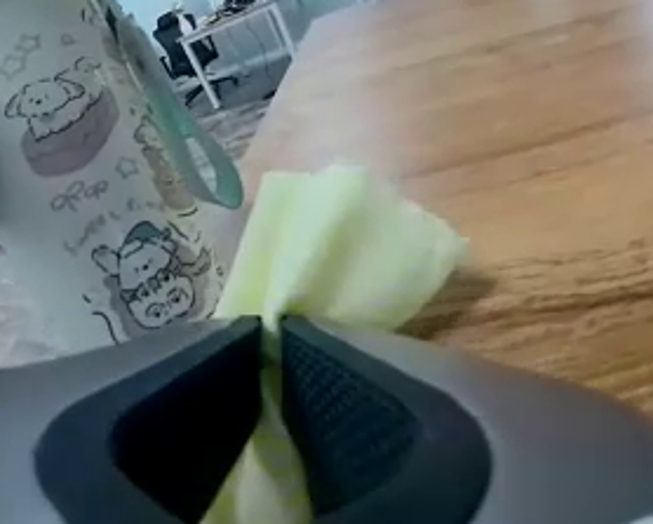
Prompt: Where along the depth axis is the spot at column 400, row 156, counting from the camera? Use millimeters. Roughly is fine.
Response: 231 millimetres.

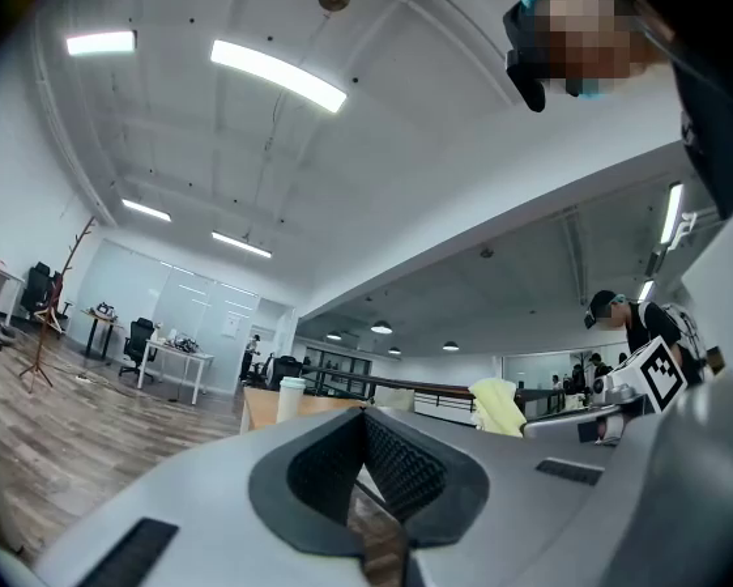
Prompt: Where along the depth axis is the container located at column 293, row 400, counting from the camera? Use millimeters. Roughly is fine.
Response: 584 millimetres.

